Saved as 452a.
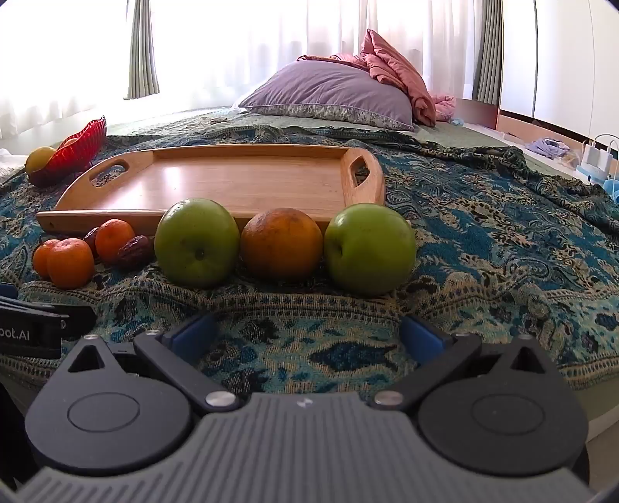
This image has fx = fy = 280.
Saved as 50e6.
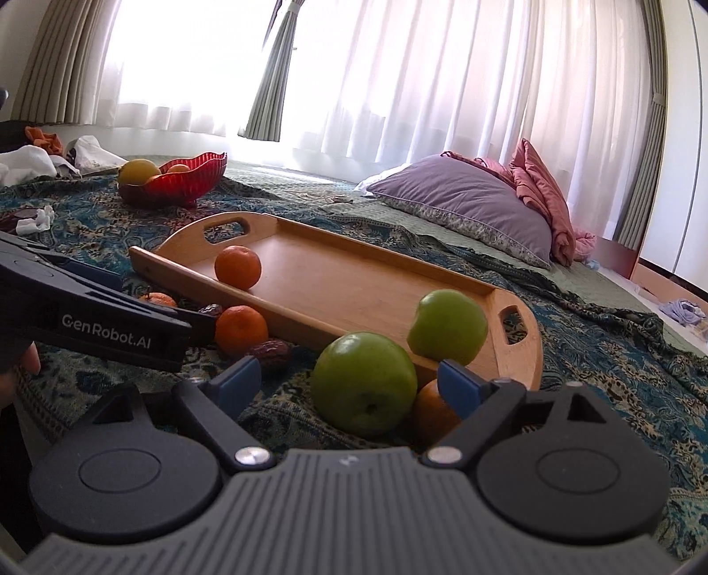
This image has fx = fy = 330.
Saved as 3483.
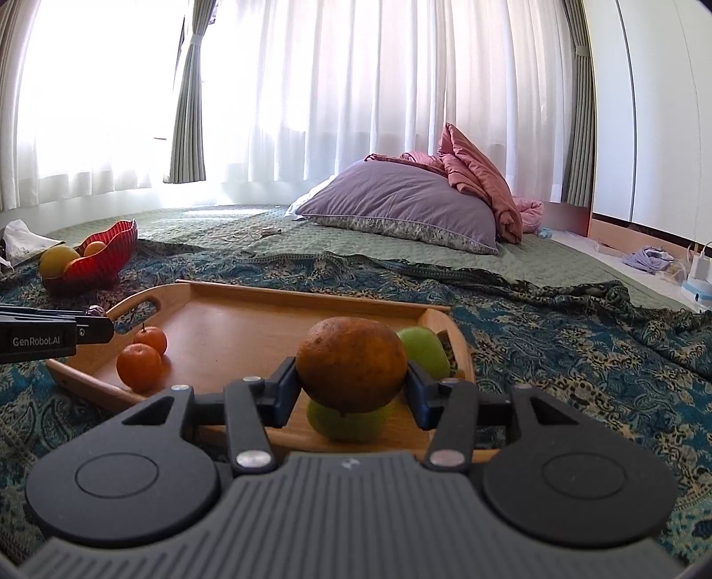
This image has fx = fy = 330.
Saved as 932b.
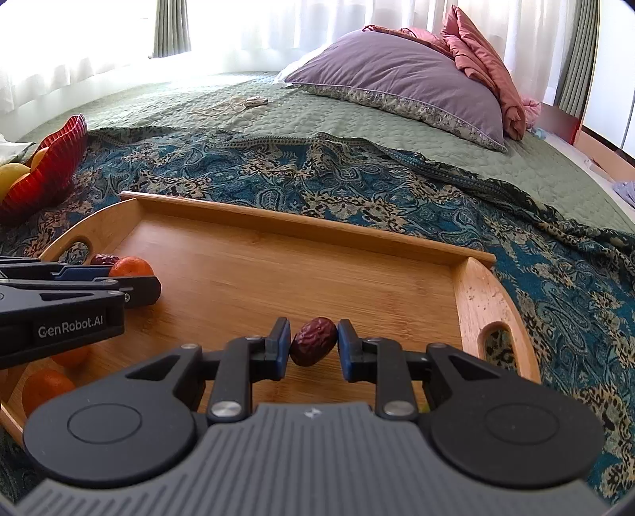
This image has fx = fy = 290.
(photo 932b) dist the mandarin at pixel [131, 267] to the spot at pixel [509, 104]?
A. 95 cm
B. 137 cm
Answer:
A. 95 cm
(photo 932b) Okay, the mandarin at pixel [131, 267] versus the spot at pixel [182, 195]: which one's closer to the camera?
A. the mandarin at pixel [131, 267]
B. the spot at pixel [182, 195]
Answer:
A. the mandarin at pixel [131, 267]
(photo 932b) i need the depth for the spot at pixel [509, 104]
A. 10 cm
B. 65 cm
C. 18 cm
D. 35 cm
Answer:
B. 65 cm
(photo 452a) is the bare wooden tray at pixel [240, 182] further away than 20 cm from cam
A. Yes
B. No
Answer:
A. Yes
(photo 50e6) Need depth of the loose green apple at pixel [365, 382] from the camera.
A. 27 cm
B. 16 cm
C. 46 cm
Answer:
B. 16 cm
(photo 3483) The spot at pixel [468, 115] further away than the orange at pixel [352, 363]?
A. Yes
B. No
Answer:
A. Yes
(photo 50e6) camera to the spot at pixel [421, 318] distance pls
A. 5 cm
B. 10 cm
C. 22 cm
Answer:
C. 22 cm
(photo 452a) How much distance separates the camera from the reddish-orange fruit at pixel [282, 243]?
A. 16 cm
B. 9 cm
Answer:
A. 16 cm
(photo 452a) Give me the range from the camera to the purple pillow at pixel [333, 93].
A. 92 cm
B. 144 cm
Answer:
A. 92 cm
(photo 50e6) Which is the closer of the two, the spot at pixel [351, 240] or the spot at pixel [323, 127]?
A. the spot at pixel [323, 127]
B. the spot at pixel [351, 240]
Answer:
B. the spot at pixel [351, 240]
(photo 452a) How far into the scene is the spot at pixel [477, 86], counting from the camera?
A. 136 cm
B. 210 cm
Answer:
A. 136 cm
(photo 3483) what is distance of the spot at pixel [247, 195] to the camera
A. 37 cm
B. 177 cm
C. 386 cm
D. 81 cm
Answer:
B. 177 cm
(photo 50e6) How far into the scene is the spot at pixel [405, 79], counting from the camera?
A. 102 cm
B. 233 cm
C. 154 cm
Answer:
C. 154 cm
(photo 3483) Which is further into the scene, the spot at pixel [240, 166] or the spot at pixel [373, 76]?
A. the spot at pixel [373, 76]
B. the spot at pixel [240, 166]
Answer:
B. the spot at pixel [240, 166]
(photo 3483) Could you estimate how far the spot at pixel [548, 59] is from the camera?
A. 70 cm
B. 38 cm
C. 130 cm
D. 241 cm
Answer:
C. 130 cm
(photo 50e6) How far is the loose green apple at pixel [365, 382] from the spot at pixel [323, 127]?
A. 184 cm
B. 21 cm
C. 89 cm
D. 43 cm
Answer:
A. 184 cm
